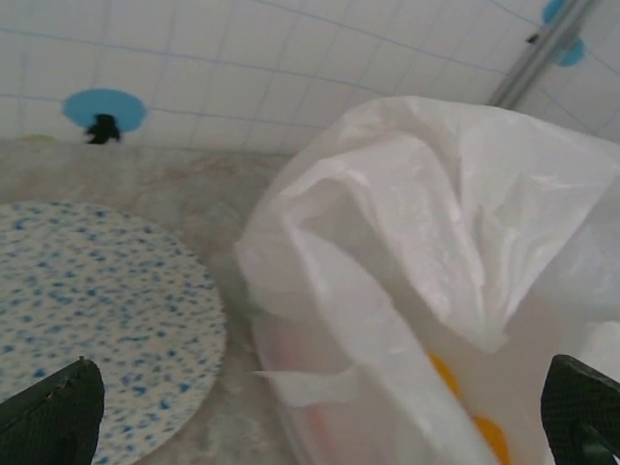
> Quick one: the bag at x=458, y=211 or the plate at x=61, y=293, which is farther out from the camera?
the plate
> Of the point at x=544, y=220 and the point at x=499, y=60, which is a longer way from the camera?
the point at x=499, y=60
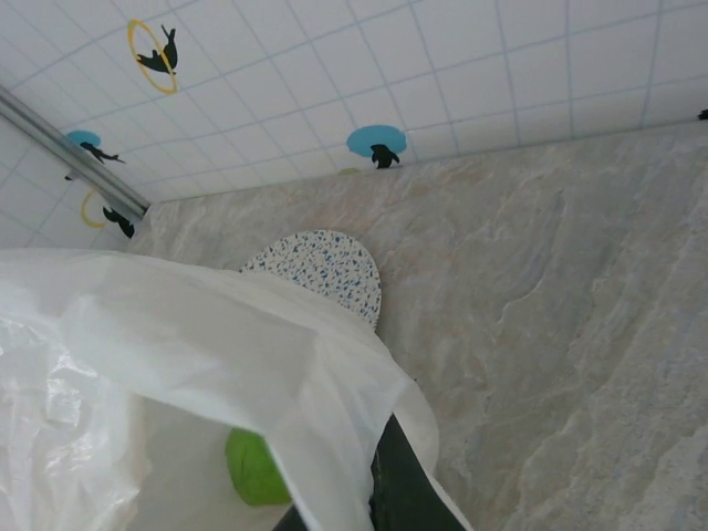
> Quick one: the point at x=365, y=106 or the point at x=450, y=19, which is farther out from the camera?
the point at x=365, y=106
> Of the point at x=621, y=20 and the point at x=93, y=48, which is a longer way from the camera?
the point at x=93, y=48
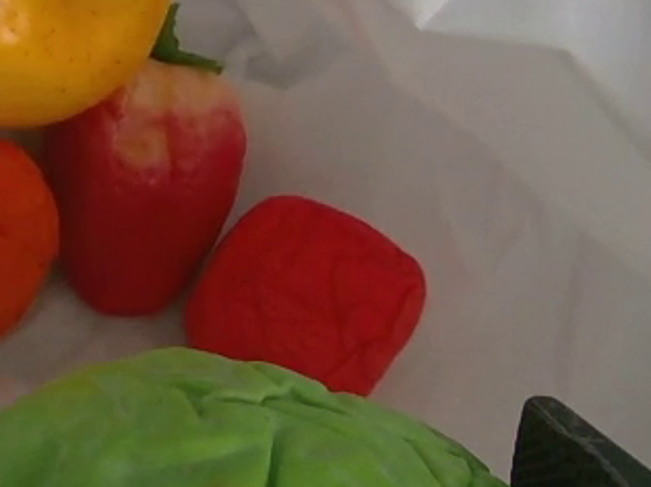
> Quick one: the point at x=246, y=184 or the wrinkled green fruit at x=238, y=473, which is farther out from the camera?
the point at x=246, y=184
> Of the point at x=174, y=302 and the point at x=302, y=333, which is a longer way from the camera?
the point at x=174, y=302
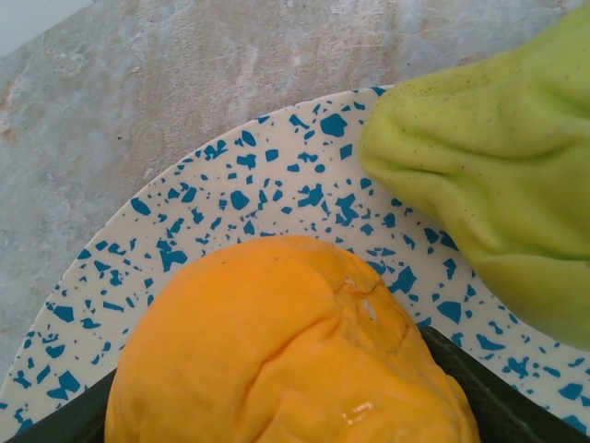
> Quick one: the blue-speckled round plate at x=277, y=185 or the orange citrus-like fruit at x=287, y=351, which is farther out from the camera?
the blue-speckled round plate
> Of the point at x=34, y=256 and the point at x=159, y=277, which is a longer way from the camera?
the point at x=34, y=256
